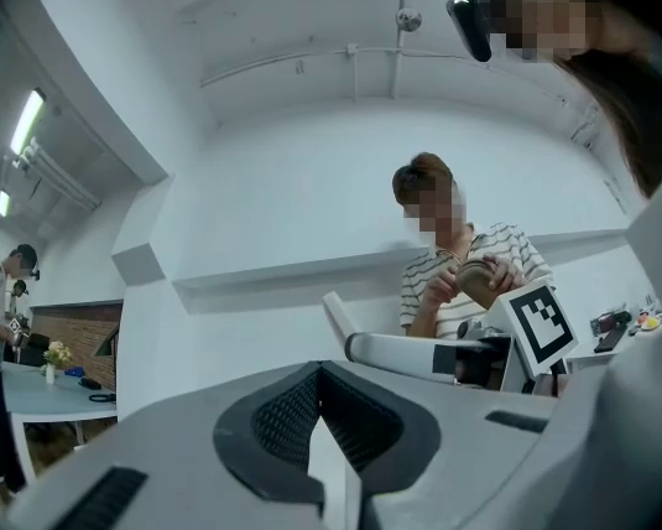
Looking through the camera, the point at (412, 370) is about 0.109 m away.
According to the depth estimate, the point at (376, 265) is 0.871 m from the camera.
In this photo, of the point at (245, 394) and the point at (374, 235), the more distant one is the point at (374, 235).
